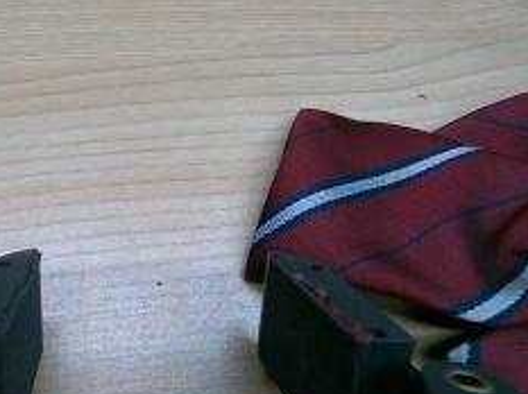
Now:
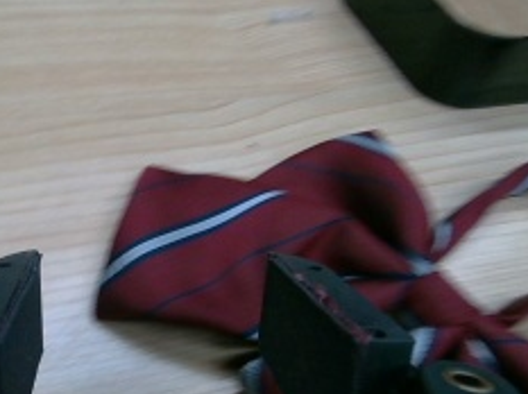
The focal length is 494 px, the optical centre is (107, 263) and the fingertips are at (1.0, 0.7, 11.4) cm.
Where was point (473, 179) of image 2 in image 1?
out of view
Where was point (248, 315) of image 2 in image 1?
[459, 289]
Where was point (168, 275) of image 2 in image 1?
[344, 234]
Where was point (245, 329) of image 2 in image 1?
[455, 305]
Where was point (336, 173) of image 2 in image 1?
out of view
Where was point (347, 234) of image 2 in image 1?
out of view
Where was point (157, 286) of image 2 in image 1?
[330, 246]
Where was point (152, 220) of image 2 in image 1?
[316, 172]
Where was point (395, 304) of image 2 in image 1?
out of view
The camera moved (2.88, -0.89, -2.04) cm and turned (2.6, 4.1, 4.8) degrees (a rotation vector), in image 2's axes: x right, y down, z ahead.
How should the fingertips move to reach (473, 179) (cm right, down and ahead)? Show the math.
Match in image 1: out of view, so can't triangulate
Depth by eye ≈ 17.3 cm
Right of the camera ≈ 13.0 cm
Down from the camera ≈ -3.0 cm
Offset = (right, down, depth) - fingertips = (13.0, -3.0, 17.3) - (1.0, 0.7, 11.4) = (12.0, -3.7, 5.9) cm
If I closed now, would that point be between the fingertips? no
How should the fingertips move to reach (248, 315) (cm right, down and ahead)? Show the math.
Match in image 1: (459, 289)
Lens distortion: small
Corrected for the turn = (459, 289) rotated by (-2.6, -4.1, -4.8) degrees = (411, 283)
Disparity in x = 411 - 248 = 163 px
Pixels from centre = 411 - 107 = 304 px
Depth = (focal length * move right - pixels from centre * move ahead) / disparity = (494 * 2.88 - 304 * (-2.04)) / 163 = (1422.72 - (-620.16)) / 163 = 2042.88 / 163 = 12.5 cm
Right of the camera = (x - centre x) * depth / focal length = (248 - 107) * 12.5 / 494 = 3.6 cm
Down from the camera = (y - centre y) * depth / focal length = (315 - 263) * 12.5 / 494 = 1.3 cm
Offset = (right, down, depth) - fingertips = (3.6, 1.3, 12.5) - (1.0, 0.7, 11.4) = (2.6, 0.6, 1.1) cm
If I closed now, would that point be between the fingertips? maybe
